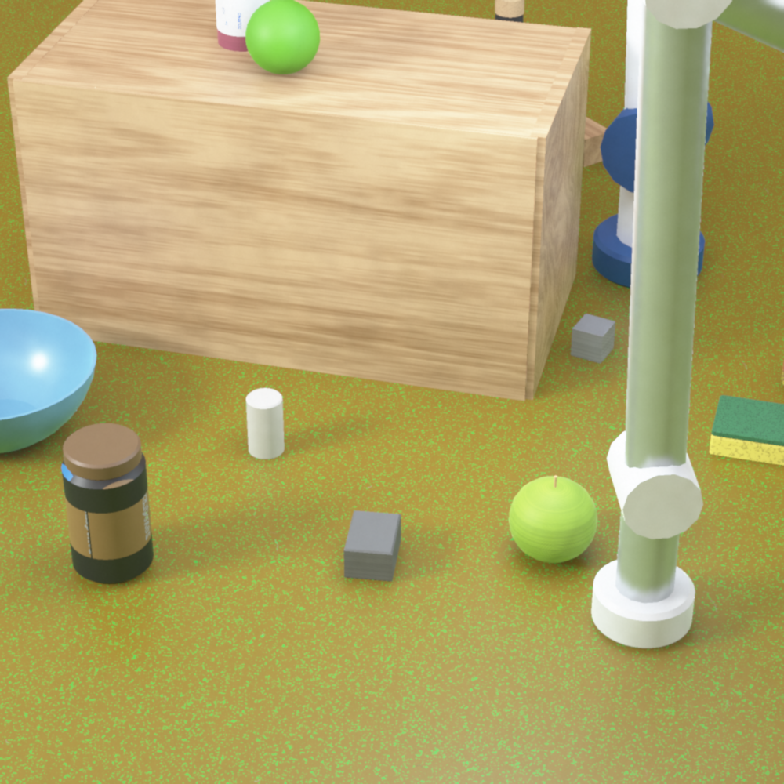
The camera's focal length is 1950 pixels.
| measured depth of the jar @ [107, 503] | 152 cm |
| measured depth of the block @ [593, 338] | 184 cm |
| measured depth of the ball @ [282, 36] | 171 cm |
